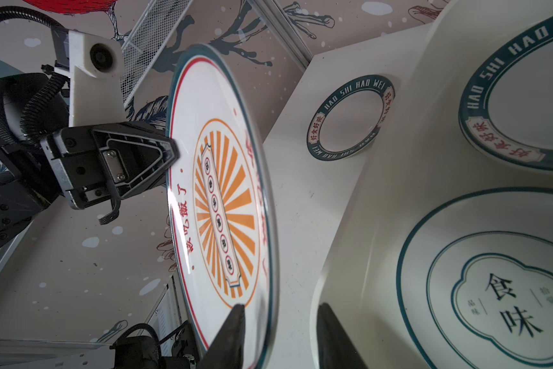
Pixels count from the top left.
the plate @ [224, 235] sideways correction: 0.03m left
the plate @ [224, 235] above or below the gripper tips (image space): above
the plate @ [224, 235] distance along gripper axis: 0.05m
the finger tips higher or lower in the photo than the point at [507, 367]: higher
